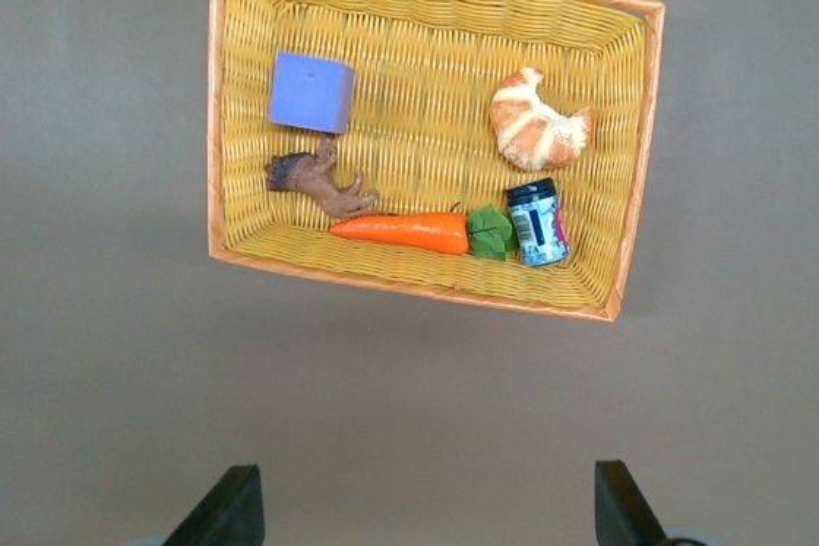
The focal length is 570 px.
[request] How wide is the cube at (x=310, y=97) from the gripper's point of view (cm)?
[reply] Approximately 6.9 cm
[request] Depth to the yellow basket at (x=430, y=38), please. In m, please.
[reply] Approximately 0.549 m
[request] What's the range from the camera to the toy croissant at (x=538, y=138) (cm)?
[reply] Approximately 52.0 cm
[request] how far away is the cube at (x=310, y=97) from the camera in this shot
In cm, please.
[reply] Approximately 50.8 cm
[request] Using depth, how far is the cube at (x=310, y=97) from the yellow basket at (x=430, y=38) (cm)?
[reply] Approximately 13.2 cm
